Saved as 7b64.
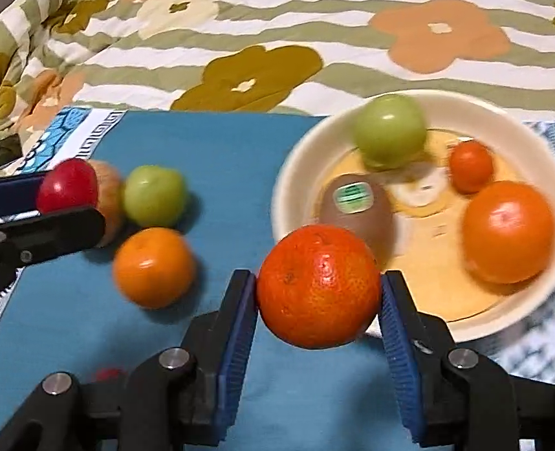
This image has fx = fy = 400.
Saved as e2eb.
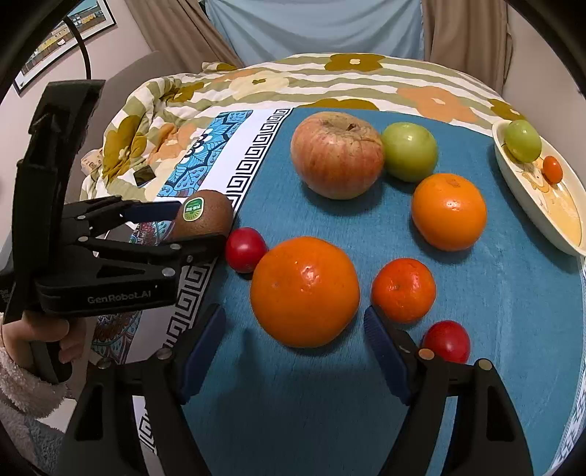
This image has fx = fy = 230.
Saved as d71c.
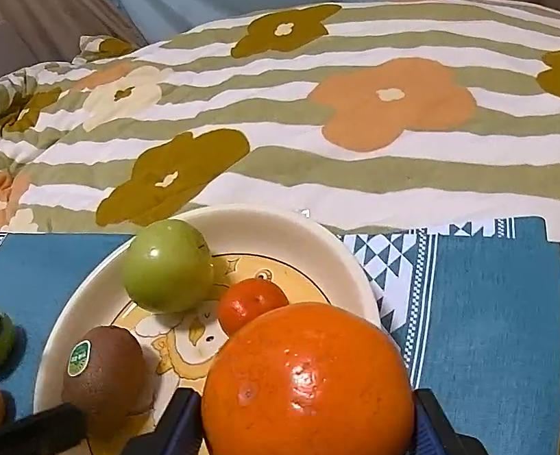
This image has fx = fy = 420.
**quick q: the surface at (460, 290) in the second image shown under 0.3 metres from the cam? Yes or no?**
Yes.

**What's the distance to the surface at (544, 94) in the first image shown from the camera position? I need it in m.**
0.521 metres.

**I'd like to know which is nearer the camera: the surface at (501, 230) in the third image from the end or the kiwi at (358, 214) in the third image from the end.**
The surface at (501, 230) in the third image from the end.

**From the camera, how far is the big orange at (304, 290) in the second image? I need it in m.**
0.099 metres.

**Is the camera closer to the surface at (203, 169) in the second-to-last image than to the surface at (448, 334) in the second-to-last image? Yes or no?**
No.

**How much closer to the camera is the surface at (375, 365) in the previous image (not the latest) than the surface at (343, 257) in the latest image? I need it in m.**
0.087 metres.

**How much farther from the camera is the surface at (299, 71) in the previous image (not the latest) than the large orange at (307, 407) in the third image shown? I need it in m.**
0.667 metres.

